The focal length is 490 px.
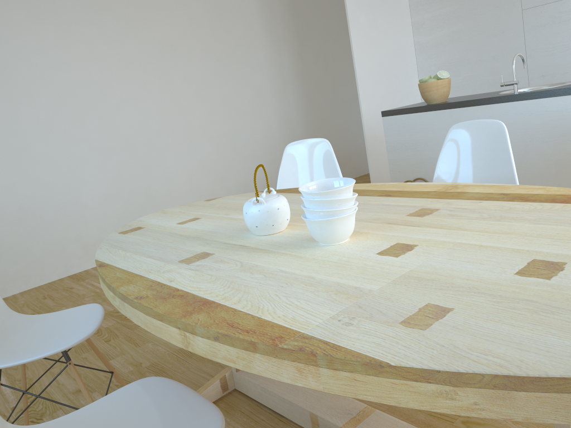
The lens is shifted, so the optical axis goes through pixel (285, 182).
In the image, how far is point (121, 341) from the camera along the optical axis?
2.68 m

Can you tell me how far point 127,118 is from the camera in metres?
4.51

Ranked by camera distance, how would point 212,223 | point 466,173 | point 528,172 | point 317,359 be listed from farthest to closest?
point 528,172 > point 466,173 > point 212,223 > point 317,359

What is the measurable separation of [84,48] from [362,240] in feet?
12.4

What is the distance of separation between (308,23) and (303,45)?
30 cm

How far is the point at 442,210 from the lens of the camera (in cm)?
144

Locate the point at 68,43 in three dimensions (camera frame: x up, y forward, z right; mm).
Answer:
(1176, 4170, -1830)

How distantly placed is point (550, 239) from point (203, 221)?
1198 mm

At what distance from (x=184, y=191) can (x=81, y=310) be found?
3.03 m

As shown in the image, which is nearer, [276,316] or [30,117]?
[276,316]

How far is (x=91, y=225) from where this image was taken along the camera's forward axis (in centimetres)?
430

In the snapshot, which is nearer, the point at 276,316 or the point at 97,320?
the point at 276,316

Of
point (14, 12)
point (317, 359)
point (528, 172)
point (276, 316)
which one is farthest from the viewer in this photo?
point (14, 12)

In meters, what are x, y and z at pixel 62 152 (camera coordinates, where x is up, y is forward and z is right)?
(0.26, 4.15, -1.87)

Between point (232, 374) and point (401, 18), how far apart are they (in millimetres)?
4051

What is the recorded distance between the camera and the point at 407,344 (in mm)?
741

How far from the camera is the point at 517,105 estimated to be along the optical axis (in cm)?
268

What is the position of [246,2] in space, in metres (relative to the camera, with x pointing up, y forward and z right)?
(1.96, 5.36, -0.42)

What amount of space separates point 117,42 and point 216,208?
2.98 m

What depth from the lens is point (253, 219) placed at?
4.87ft

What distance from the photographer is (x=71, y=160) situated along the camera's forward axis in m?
4.19

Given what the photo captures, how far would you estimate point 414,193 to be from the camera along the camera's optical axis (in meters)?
1.73

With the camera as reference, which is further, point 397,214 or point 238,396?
point 238,396
